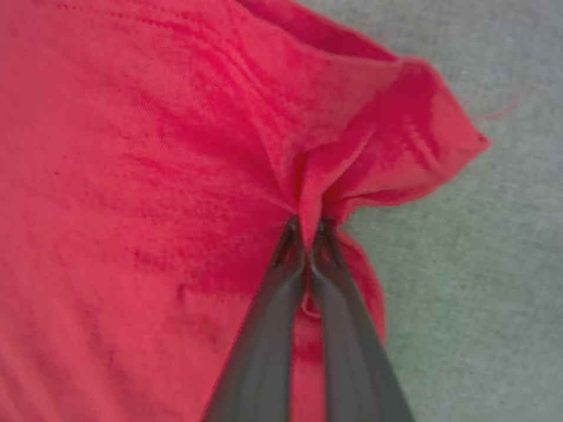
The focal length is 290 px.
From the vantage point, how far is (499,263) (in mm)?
81

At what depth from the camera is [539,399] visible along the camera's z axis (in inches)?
3.76

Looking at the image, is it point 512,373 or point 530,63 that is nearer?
point 530,63

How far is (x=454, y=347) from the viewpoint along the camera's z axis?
0.090m

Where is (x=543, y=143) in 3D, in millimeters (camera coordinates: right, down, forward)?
(73, -19, 73)

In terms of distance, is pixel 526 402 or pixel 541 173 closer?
pixel 541 173

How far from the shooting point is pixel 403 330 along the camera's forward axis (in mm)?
90

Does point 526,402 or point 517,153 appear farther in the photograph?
point 526,402

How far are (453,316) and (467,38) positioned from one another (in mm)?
83

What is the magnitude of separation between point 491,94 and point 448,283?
0.187ft

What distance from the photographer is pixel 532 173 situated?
0.245 feet

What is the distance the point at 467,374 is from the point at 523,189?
0.215 ft

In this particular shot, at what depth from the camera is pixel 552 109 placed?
2.77 inches

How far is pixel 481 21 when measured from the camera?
0.071m

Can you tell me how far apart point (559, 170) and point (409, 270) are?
5.2cm

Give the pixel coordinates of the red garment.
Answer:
(105, 175)

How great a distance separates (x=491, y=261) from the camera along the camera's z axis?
0.081 m

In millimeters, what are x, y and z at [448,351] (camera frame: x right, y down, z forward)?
(56, 47, 90)
